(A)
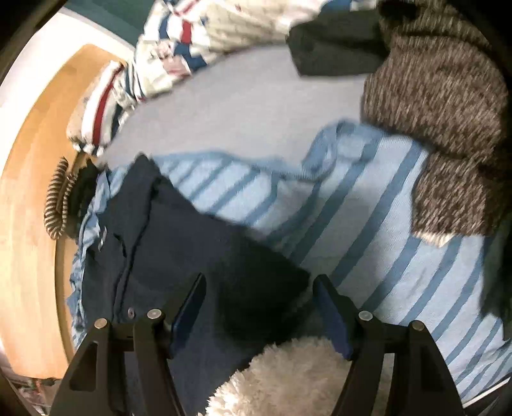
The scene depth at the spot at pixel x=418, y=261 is 4.7 inches.
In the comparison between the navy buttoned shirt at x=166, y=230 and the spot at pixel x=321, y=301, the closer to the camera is the spot at pixel x=321, y=301.
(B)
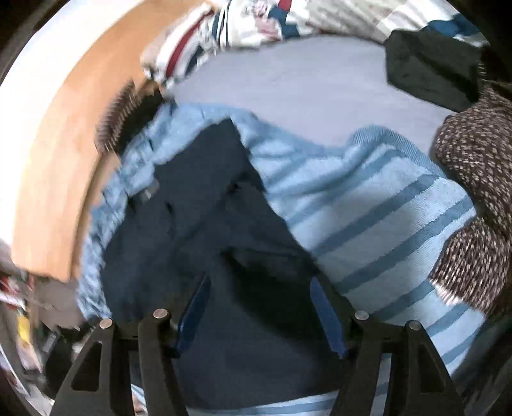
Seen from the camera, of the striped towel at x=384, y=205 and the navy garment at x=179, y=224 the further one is the navy garment.
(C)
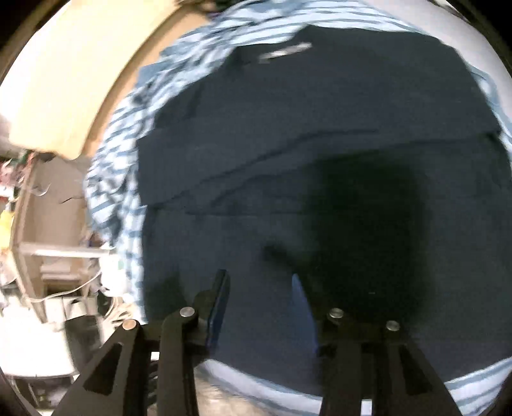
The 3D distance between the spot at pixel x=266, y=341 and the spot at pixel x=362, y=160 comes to 7.4 inches.
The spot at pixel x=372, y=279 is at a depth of 5.3 inches.
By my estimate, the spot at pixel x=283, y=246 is 6.9 inches from the camera.
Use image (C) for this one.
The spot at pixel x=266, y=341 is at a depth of 6.7 inches.
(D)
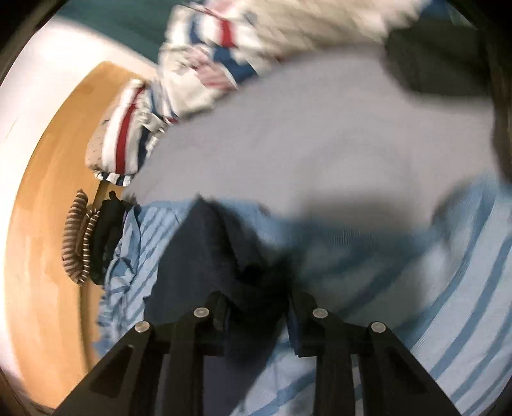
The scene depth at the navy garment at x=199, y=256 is 7.5 inches.
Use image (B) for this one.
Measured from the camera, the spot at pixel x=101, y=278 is 17.0 inches away.
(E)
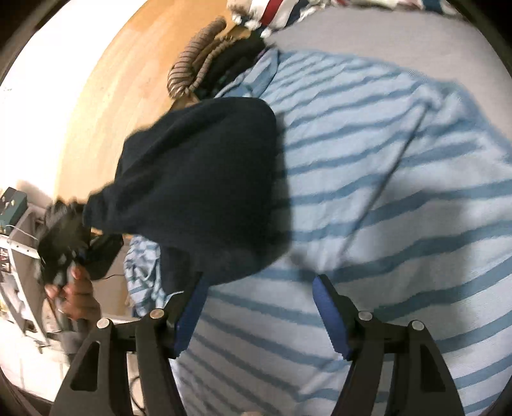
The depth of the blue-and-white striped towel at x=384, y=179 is 5.4 inches.
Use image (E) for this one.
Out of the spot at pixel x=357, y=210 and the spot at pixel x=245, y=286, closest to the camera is the spot at pixel x=357, y=210.
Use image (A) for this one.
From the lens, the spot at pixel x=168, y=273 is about 8.8 inches away.
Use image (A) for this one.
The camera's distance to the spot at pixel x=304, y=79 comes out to 8.4 inches.
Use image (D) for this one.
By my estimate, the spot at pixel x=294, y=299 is 3.7 inches from the camera.
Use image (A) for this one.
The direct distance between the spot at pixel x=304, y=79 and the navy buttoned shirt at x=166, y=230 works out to 11.0 inches.
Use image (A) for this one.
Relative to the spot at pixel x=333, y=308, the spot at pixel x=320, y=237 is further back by 3.5 inches.
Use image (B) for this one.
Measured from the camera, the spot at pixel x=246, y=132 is 10.9 inches away.
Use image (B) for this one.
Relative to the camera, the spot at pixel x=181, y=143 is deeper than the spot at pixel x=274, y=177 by 6.3 inches.
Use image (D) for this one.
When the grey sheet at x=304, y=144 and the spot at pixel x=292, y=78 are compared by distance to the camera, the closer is the grey sheet at x=304, y=144.
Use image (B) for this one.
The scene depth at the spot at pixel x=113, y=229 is 18.1 inches.
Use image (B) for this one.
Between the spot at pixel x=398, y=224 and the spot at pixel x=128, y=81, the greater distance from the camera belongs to the spot at pixel x=128, y=81.
